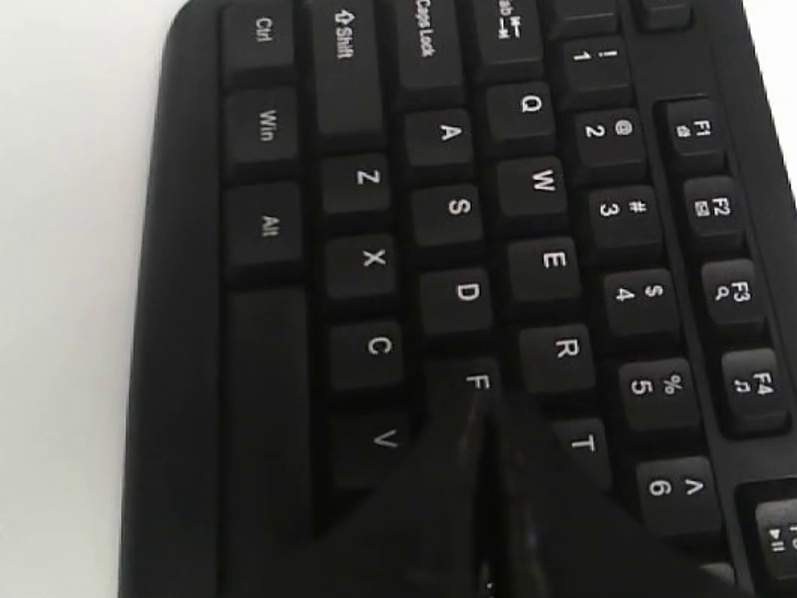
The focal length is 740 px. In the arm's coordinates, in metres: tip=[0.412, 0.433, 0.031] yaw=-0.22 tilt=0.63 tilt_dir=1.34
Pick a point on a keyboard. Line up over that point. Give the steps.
Keyboard: at (504, 176)
Spot straight below the gripper: (483, 480)
Offset right in the image ≈ 0.004 m
Offset up in the image ≈ 0.064 m
Image right, in the arm's axes = (cos(yaw), sin(yaw)) = (cos(-0.22), sin(-0.22)) = (0.976, -0.218)
Image up, in the arm's axes = (-sin(yaw), cos(yaw)) = (0.218, 0.976)
Move = offset right · image right + offset up · image up = 0.004 · (0.976, -0.218) + 0.064 · (0.218, 0.976) = (0.018, 0.062) m
New position = tip + move = (0.412, 0.433) + (0.018, 0.062) = (0.430, 0.495) m
Distance to move = √(0.018² + 0.062²) = 0.065 m
Lined up already (within 0.02 m)? 0.065 ≥ 0.02, so no
